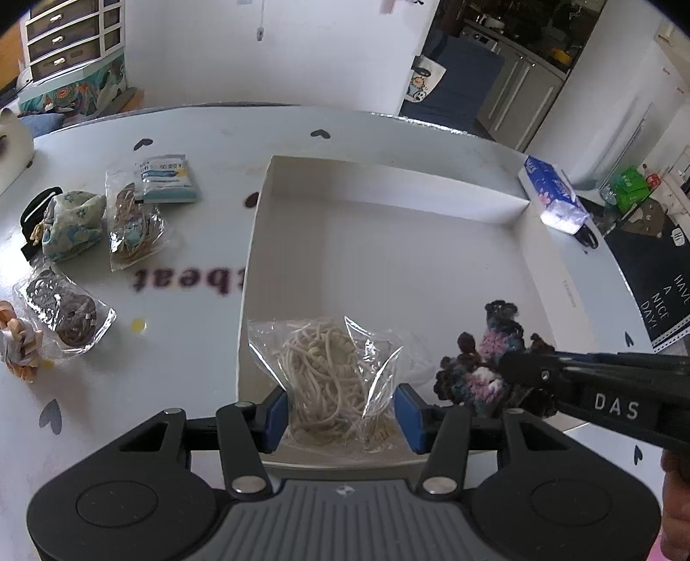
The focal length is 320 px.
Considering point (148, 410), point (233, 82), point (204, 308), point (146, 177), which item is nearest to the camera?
point (148, 410)

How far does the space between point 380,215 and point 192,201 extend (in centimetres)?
20.0

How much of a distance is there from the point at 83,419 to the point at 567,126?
7.122 feet

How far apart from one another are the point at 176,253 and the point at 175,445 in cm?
24.0

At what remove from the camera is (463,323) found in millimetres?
282

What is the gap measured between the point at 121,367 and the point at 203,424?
0.17 m

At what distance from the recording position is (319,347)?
0.527ft

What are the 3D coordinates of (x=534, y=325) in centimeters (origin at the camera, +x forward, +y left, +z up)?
(30.1, -20.3, -4.4)

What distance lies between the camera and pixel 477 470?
0.20 meters

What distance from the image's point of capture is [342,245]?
12.03 inches

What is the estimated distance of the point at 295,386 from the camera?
14.7 cm

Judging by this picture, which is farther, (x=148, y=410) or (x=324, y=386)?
(x=148, y=410)

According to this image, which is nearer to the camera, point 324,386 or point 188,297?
point 324,386

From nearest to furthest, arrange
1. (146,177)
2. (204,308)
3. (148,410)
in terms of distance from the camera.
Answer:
(148,410) → (204,308) → (146,177)

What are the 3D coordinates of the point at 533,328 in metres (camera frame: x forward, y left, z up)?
(0.299, -0.200, -0.046)

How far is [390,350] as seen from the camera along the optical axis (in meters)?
0.16

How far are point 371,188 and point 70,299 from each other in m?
0.31

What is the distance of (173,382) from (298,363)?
0.12 m

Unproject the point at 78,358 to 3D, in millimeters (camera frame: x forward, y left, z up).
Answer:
(193, 220, -56)

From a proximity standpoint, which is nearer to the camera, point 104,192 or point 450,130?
point 104,192

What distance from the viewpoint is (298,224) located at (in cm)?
31.1

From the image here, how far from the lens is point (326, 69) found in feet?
3.50

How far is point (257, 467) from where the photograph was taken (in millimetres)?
64
